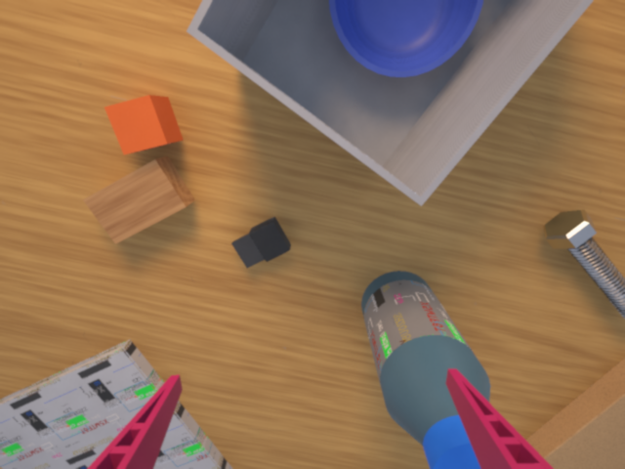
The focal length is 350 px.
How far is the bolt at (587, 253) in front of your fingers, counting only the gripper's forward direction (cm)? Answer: 11.6 cm along the approach axis.
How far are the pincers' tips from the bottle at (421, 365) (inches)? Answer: Approximately 2.9 in.
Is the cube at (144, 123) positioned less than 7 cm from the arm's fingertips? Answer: no
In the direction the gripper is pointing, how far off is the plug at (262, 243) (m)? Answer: I'd say 0.124 m.
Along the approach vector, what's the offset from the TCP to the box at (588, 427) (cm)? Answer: 11.0 cm from the fingertips.
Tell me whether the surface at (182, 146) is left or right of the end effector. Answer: From what I can see, left.
